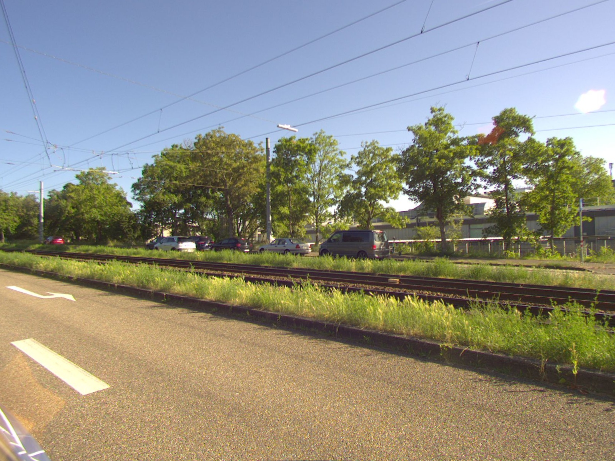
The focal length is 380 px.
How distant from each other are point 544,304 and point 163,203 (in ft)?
170

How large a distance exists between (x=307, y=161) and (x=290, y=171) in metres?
5.92

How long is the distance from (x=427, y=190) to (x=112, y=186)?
58845 mm

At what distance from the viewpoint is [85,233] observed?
7180cm

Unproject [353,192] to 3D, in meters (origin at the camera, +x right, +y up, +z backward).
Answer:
(4.94, 4.01, -41.54)

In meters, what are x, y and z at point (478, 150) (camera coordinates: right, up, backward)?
(11.60, 5.25, -25.86)

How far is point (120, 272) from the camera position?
12005 mm

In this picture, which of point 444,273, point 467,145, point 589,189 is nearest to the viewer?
point 444,273

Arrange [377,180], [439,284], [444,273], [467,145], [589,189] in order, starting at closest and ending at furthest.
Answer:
[439,284] → [444,273] → [467,145] → [377,180] → [589,189]

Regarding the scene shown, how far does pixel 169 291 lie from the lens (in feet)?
29.6

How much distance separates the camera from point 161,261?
24.1m

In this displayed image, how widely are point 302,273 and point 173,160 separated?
132 ft

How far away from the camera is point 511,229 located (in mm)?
25005

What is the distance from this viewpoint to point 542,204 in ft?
83.0

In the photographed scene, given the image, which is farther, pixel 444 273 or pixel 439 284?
pixel 444 273

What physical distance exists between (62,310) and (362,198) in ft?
89.4

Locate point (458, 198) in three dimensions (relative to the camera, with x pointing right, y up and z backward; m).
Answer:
(9.62, 1.99, -24.29)

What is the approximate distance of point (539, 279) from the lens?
1113cm

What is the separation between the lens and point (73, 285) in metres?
12.0

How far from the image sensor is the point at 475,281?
11607mm

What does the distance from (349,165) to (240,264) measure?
64.2 ft

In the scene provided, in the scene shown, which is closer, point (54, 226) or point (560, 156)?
point (560, 156)

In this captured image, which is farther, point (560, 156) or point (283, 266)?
point (560, 156)
